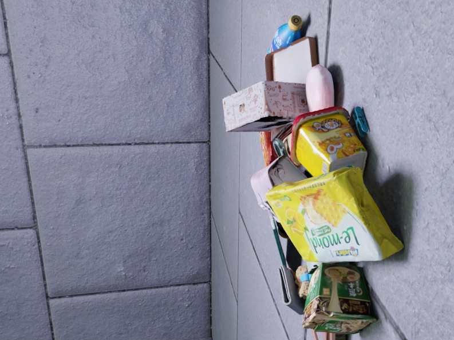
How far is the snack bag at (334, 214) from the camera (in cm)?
88.4
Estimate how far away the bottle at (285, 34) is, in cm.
127.9
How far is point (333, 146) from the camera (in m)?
0.89
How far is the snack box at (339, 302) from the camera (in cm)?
96.7
